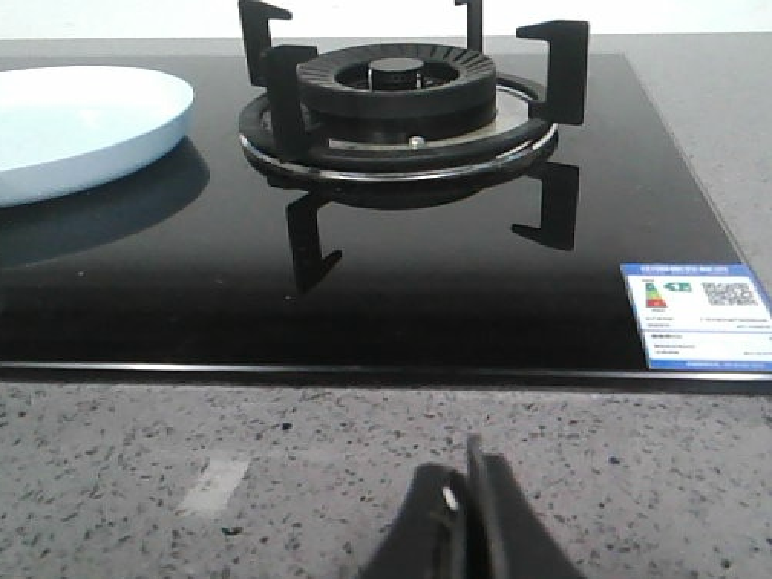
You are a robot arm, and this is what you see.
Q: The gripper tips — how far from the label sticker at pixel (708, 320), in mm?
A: Distance is 158 millimeters.
